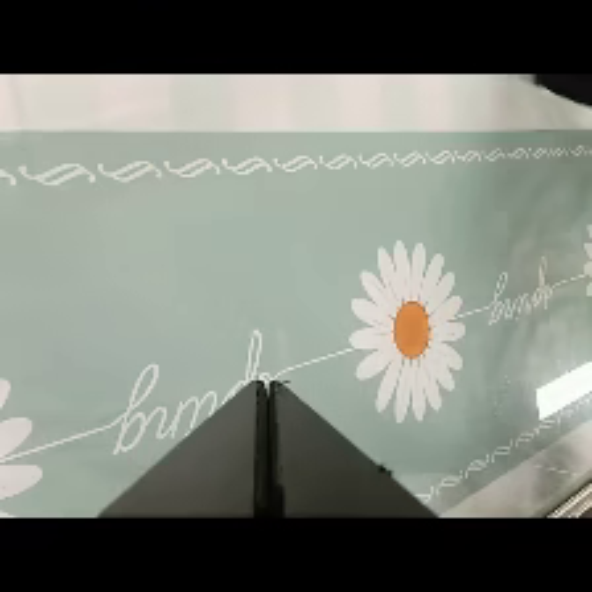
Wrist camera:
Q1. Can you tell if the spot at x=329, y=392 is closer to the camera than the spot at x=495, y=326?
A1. yes

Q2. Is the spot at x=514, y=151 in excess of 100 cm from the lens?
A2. no

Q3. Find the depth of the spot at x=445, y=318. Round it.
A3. 45 cm from the camera.

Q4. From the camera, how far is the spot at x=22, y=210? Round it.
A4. It's 27 cm away.

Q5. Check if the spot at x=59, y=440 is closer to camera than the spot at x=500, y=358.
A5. yes

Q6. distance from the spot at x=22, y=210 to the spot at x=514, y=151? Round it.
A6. About 40 cm.

